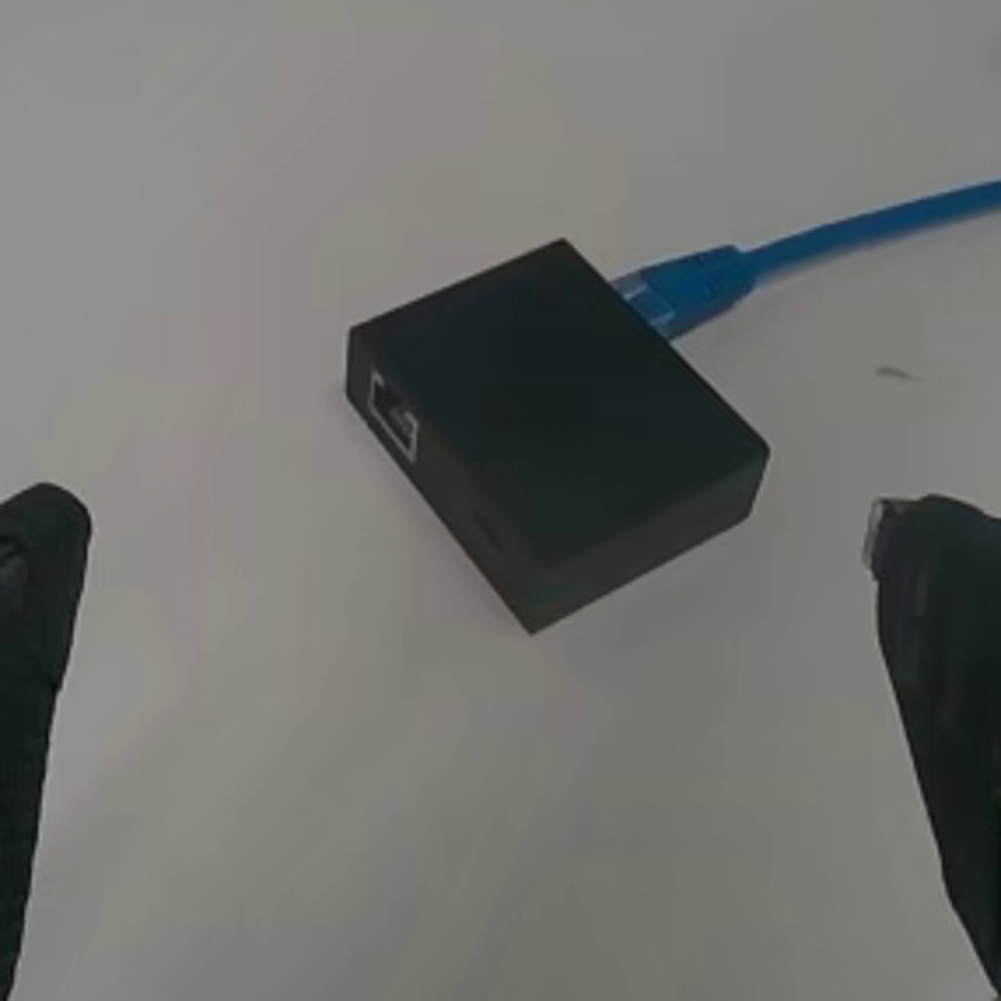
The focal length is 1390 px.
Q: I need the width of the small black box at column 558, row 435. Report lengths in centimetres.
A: about 4.6 centimetres
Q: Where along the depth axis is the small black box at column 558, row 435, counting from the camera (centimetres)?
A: about 21.3 centimetres
